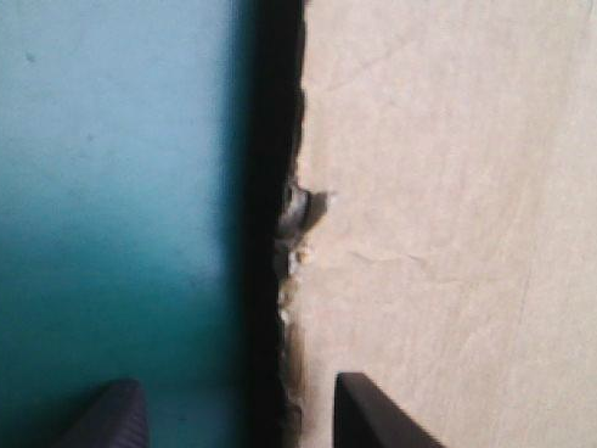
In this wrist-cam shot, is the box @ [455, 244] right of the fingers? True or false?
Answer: true
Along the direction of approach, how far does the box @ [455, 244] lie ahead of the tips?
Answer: Depth-wise, along the approach, the box @ [455, 244] lies in front of the fingers by 4.3 centimeters.
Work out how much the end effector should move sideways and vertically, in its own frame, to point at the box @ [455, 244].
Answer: To center the box @ [455, 244] on the tool axis, the gripper moves 5.6 centimeters to the right and 2.2 centimeters up.
